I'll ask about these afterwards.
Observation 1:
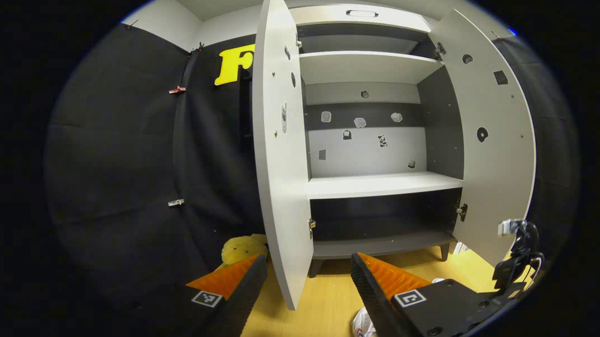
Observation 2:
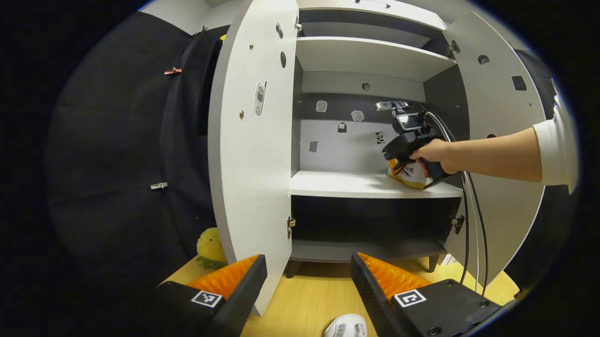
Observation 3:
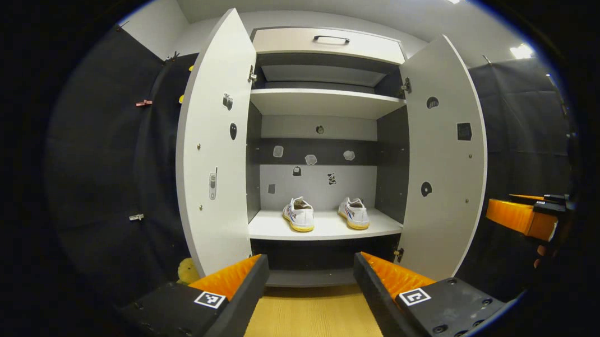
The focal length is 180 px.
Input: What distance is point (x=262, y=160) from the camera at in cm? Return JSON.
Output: {"estimate_cm": 72.2}
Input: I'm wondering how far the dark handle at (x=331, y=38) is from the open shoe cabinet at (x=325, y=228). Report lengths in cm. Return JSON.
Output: {"estimate_cm": 70.2}
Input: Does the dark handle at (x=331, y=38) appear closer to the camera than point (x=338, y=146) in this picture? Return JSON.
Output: {"estimate": true}
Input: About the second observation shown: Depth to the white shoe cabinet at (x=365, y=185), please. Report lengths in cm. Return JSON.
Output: {"estimate_cm": 44.5}
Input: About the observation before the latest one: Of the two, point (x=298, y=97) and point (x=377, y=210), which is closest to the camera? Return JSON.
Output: {"estimate": "point (x=298, y=97)"}
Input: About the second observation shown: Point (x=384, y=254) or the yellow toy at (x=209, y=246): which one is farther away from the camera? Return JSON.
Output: {"estimate": "yellow toy at (x=209, y=246)"}
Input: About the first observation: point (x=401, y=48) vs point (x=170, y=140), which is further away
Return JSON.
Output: {"estimate": "point (x=170, y=140)"}
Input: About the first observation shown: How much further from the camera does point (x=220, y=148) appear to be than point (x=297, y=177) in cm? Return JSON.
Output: {"estimate_cm": 56.3}
